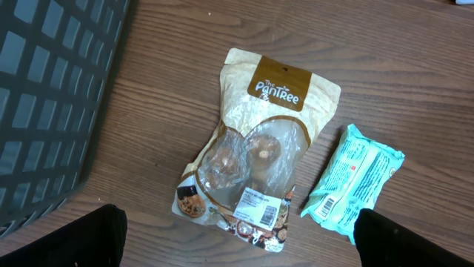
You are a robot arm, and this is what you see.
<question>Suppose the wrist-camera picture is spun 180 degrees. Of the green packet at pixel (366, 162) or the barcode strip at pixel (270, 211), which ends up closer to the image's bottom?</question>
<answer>The green packet</answer>
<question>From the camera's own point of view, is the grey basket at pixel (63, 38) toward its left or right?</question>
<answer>Left</answer>
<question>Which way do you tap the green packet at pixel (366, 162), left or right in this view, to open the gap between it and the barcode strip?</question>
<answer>Right</answer>
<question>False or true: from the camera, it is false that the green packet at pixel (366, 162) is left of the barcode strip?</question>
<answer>True</answer>
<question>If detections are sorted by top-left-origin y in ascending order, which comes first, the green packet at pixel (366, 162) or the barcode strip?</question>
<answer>The green packet</answer>
